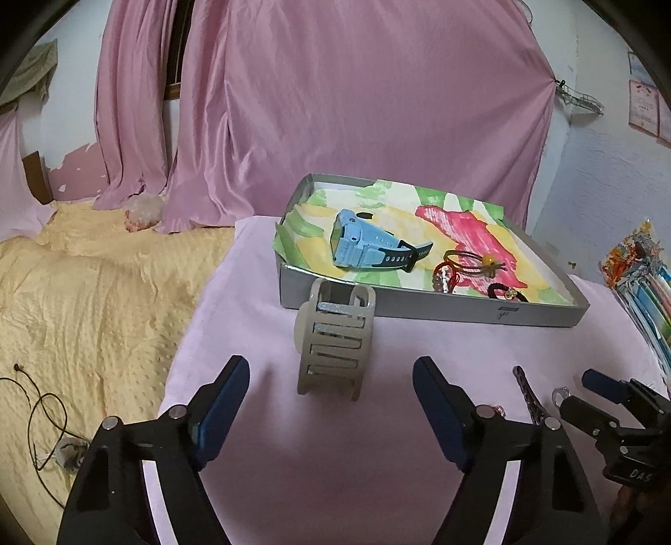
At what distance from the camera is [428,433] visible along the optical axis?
0.125 metres

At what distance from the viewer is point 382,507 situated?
92mm

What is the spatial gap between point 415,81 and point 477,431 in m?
1.064

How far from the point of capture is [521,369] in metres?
0.158

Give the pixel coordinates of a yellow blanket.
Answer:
(84, 294)

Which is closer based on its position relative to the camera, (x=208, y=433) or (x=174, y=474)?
(x=174, y=474)

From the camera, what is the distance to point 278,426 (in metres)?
0.120

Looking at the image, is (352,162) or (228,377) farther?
(352,162)

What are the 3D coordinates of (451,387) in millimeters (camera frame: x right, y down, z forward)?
(44, 35, 84)

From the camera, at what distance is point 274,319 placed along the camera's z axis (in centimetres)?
17.6

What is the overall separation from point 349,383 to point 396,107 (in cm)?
98.7

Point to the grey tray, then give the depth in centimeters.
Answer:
[420, 304], 17.6 centimeters

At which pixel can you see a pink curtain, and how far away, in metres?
[357, 105], 0.744 metres

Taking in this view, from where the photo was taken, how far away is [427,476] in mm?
105

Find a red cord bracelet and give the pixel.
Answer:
[447,273]

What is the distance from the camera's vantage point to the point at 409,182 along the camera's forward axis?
3.020 ft

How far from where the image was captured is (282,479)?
0.323ft

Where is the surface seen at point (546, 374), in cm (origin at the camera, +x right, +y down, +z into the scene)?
(19.0, 7.3, 16.1)

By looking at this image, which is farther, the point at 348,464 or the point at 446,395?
the point at 348,464

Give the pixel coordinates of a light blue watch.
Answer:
(363, 245)

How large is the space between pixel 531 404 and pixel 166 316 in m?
0.586

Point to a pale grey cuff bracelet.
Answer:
(334, 340)

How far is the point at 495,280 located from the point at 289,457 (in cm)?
27.1
